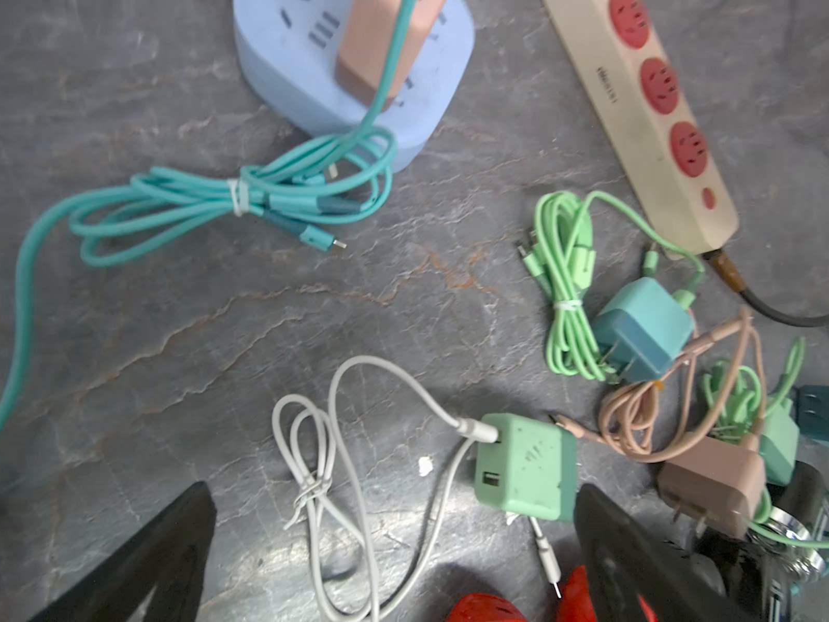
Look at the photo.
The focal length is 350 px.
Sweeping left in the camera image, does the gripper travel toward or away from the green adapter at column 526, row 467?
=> Away from.
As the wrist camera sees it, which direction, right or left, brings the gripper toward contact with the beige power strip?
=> Right.
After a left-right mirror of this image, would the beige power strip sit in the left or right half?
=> Left.
